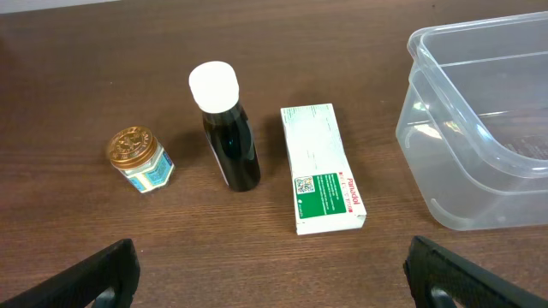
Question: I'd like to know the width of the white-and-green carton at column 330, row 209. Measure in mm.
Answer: 45 mm

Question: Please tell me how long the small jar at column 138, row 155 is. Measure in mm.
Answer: 59 mm

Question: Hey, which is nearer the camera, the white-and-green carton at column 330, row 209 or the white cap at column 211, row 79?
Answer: The white cap

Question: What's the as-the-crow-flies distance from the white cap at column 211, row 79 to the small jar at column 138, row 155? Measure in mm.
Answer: 99 mm

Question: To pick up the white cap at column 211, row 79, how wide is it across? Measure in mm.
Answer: 28 mm

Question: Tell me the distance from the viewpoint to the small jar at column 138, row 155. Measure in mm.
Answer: 224 mm

